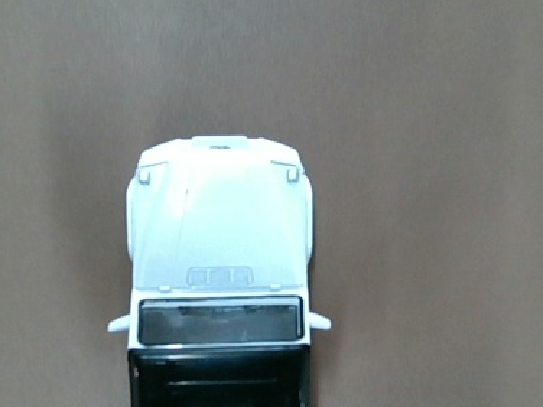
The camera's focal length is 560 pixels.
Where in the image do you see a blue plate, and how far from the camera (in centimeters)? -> I can't see the blue plate here.
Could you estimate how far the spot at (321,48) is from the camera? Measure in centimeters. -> The depth of the spot at (321,48) is 17.6 centimetres.
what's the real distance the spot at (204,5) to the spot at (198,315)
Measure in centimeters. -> Straight-line distance, the spot at (204,5) to the spot at (198,315): 9.5 centimetres.
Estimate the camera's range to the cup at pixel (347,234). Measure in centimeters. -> The camera can't see the cup from here.
